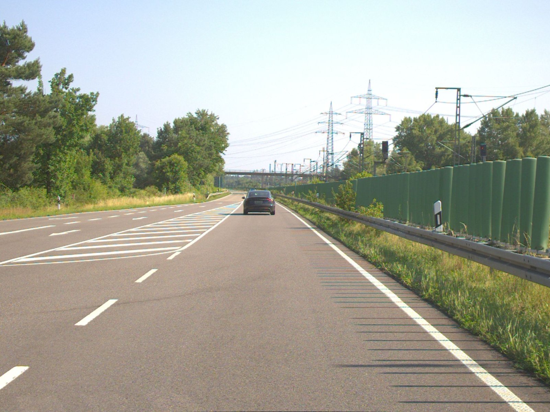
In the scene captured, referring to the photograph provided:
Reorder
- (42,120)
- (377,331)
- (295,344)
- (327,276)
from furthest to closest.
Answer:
1. (42,120)
2. (327,276)
3. (377,331)
4. (295,344)

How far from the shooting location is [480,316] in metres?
13.2

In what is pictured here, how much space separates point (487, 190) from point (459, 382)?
9.99m

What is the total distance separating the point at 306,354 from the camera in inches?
428

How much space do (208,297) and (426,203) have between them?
11548mm

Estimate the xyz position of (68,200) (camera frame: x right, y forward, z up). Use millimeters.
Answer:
(-12156, 69594, 327)

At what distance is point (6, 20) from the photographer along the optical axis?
67.3 metres

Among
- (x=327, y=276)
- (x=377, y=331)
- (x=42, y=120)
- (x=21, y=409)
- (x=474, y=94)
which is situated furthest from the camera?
(x=474, y=94)

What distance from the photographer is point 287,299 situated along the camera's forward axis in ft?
52.7

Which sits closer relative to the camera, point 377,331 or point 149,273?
point 377,331

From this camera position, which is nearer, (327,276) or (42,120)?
(327,276)

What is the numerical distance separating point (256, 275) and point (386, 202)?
52.9 ft

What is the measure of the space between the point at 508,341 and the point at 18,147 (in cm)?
6075

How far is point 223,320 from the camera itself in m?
13.6

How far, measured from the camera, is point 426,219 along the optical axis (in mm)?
26498

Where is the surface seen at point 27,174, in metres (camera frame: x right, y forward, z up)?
(-15.41, 73.35, 1.97)

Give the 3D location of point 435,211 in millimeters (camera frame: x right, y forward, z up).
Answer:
(3453, 25404, -114)

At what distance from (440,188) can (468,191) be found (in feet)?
12.2

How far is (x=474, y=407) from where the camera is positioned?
8334mm

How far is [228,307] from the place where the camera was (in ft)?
49.1

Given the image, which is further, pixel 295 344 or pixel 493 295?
pixel 493 295

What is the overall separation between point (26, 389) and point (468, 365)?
12.4 feet

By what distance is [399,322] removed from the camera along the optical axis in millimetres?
13431
